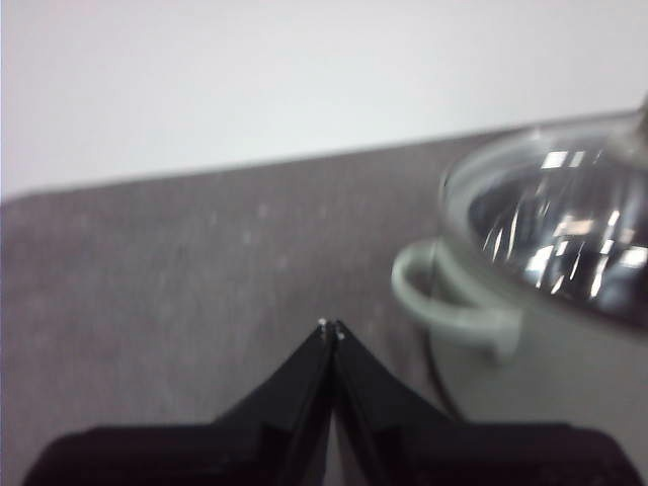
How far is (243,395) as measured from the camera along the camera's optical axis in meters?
0.334

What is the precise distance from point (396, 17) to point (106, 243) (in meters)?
0.525

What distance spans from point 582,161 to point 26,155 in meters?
0.768

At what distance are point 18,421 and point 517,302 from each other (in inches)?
13.98

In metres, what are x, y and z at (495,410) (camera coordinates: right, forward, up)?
(0.081, 0.230, -0.083)

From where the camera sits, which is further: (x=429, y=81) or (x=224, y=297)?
(x=429, y=81)

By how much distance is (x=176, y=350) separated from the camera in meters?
0.384

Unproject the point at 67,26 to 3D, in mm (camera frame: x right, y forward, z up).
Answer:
(-373, 650, 306)

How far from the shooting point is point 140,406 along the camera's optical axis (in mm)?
336

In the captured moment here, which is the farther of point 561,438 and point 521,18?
point 521,18

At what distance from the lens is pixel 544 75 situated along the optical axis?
76.5 centimetres

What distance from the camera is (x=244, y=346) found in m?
0.378

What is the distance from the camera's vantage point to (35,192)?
0.748m

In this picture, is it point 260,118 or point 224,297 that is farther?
point 260,118

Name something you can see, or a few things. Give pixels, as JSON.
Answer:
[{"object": "steamer handle", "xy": [447, 304]}]

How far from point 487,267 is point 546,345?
39mm

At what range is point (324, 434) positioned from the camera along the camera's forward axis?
0.111 metres

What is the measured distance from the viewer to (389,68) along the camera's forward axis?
2.397 ft
